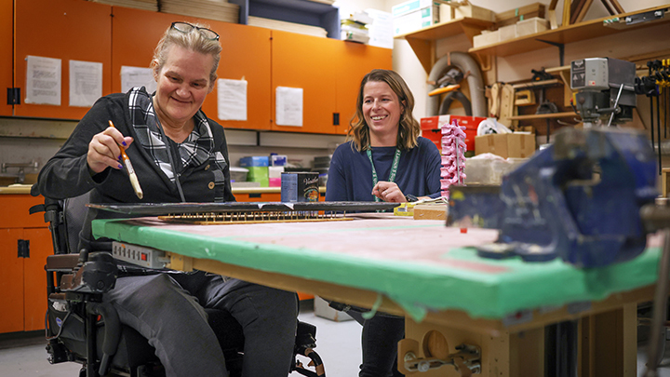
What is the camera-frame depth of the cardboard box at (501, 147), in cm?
338.7
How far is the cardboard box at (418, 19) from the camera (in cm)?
428.9
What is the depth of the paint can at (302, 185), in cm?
144.8
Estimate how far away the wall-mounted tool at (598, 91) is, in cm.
221.1
